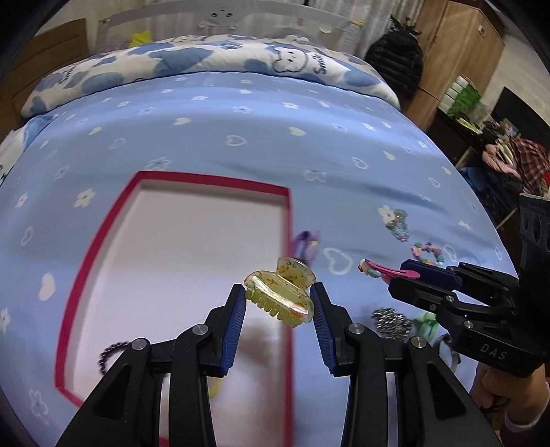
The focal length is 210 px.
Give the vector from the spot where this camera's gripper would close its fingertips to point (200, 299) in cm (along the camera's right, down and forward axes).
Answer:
(-7.4, 2.6, 5.4)

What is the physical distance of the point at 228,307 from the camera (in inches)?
3.78

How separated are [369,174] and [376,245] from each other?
0.17 meters

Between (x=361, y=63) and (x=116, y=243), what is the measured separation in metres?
1.45

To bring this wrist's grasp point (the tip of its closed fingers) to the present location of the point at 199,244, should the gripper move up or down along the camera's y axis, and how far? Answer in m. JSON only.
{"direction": "up", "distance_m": 0.024}

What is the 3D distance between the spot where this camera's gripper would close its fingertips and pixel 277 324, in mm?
73

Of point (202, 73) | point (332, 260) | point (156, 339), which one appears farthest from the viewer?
point (202, 73)

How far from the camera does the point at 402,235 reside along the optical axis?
0.29 metres

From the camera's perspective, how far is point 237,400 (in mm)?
135

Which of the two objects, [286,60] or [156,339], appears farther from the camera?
[286,60]

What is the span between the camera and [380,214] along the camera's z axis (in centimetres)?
31.2

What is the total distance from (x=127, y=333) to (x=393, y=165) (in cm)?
56.1

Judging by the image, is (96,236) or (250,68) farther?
(250,68)

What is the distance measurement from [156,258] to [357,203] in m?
0.29

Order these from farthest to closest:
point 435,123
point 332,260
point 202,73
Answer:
point 435,123
point 202,73
point 332,260

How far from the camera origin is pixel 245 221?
252mm

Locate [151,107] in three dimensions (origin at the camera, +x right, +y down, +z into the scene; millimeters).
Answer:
(-323, -324, 395)

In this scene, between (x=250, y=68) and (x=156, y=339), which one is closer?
(x=156, y=339)

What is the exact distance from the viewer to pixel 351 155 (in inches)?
15.84

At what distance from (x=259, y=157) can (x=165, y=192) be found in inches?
6.28

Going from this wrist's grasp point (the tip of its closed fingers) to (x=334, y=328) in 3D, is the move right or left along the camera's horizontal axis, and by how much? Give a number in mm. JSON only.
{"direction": "right", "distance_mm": 24}

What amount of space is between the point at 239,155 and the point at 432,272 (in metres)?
0.31

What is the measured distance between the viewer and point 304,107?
1.668 ft

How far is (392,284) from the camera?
14.1cm

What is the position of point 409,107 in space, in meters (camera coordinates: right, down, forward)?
(1.320, -1.286, 1.541)

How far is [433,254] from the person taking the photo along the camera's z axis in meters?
0.28

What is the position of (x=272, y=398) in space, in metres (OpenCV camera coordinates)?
(-0.005, 0.139, 0.141)
